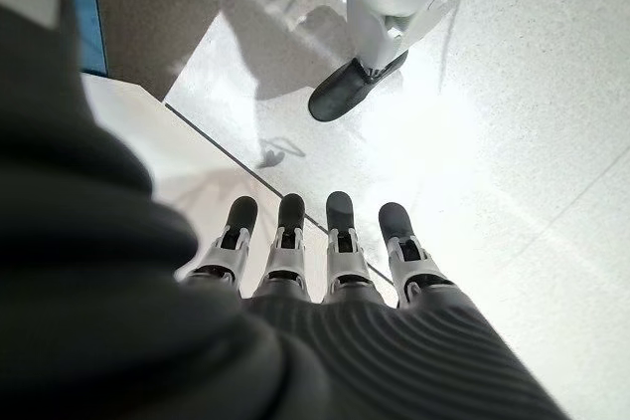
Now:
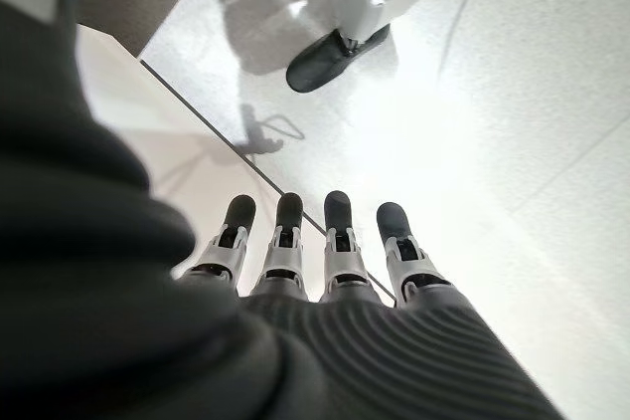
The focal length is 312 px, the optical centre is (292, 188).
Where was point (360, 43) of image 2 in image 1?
[379, 71]
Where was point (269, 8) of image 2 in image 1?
[287, 44]
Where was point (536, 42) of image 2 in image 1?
[557, 52]
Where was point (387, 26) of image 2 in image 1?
[404, 53]
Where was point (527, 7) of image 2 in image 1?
[544, 20]
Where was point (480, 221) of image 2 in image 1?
[519, 235]
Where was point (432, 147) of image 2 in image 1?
[462, 164]
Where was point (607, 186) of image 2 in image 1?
out of view
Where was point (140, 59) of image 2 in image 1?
[165, 102]
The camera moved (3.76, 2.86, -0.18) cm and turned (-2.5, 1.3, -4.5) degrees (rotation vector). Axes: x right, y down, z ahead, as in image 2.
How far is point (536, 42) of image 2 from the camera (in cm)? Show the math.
In image 1: (557, 52)
Lens distortion: too large to triangulate
Depth ≈ 52.3 cm
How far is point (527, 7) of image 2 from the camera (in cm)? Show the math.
In image 1: (544, 20)
Lens distortion: too large to triangulate
Depth ≈ 51.3 cm
